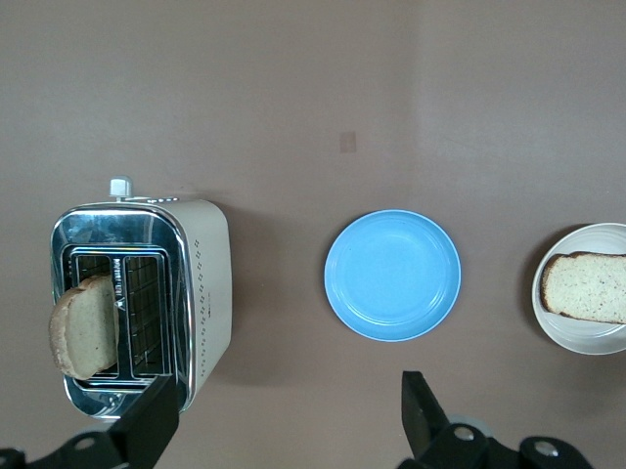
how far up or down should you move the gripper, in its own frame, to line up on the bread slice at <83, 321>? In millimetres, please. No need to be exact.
44 millimetres down
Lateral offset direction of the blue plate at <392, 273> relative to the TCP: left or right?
Right
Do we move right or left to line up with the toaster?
Left
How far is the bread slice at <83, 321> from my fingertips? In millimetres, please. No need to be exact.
325 millimetres
